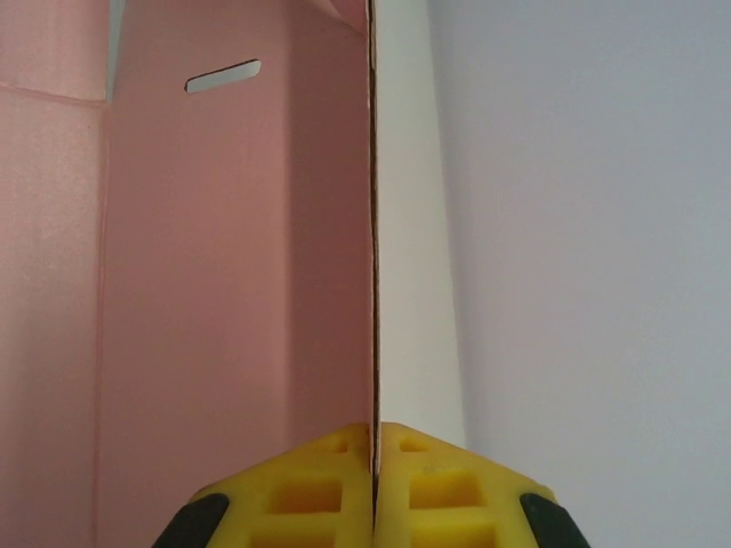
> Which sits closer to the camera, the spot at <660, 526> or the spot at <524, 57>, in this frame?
Pretty sure it's the spot at <660, 526>.
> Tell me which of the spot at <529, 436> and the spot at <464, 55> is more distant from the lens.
The spot at <464, 55> is the more distant one.
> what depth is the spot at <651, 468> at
Roughly 47.3 cm.
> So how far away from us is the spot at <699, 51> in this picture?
Roughly 48.6 cm.
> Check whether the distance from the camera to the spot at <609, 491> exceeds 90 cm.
No.
